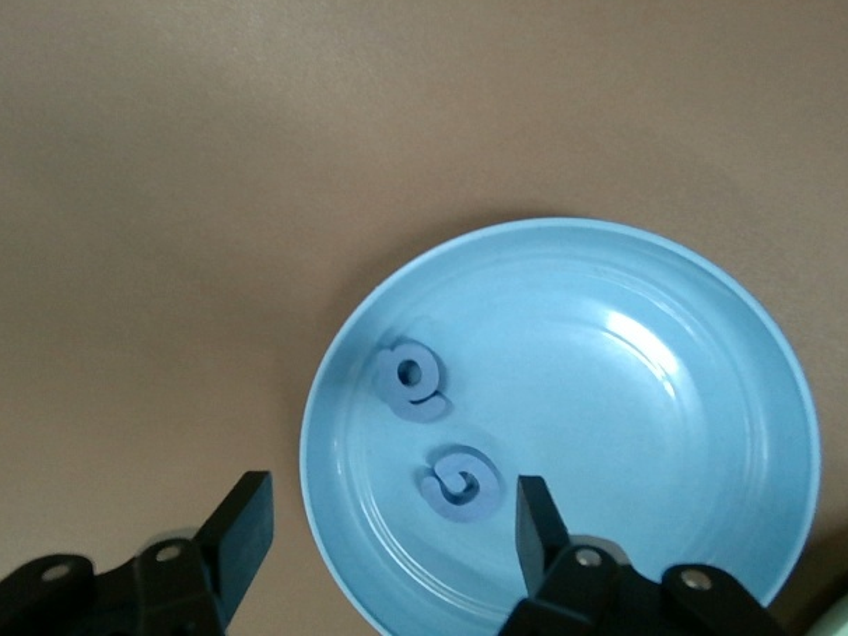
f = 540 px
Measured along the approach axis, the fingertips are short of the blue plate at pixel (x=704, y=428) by 0.058 m.
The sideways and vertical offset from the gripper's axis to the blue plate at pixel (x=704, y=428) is 0.124 m right and 0.007 m up.
